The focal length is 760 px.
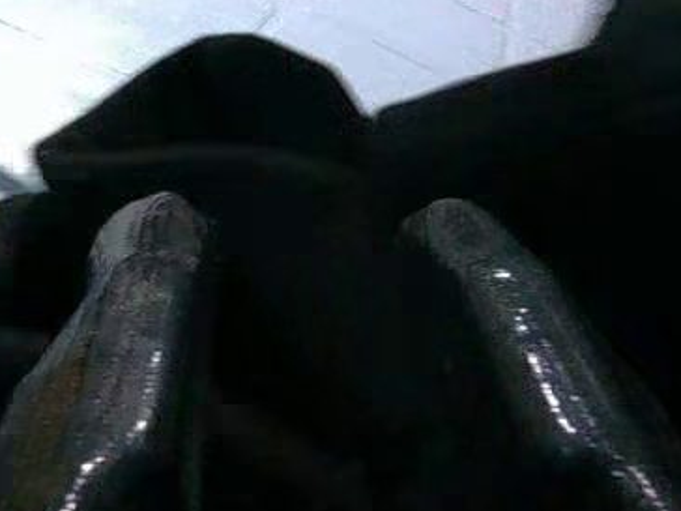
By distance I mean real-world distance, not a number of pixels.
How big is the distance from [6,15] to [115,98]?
0.291 ft

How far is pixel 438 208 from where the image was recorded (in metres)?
0.100

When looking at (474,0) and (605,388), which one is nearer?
(605,388)

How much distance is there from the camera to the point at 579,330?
0.073 m

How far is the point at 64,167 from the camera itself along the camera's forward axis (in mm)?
152

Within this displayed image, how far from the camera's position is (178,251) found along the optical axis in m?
0.079

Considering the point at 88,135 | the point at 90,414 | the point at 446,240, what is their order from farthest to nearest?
the point at 88,135, the point at 446,240, the point at 90,414

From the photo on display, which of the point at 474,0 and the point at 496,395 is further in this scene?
the point at 474,0

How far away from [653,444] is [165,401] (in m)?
0.040

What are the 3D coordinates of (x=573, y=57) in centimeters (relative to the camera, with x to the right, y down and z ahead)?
(3.8, -3.3, 12.7)

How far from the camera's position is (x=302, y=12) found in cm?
32.4

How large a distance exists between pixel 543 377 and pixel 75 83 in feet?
0.626

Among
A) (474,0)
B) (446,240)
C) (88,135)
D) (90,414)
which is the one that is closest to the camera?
(90,414)

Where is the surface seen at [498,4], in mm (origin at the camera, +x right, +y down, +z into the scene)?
(93, -150, 452)

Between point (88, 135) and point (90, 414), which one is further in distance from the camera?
point (88, 135)

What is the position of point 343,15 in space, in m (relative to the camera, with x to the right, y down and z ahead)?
(0.001, -0.111, 0.341)

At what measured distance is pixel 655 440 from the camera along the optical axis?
66mm

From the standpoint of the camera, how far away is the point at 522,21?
17.69 inches

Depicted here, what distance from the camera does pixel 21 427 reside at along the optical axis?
6.0 cm

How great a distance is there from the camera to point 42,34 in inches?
8.95

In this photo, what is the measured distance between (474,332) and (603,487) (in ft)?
0.059
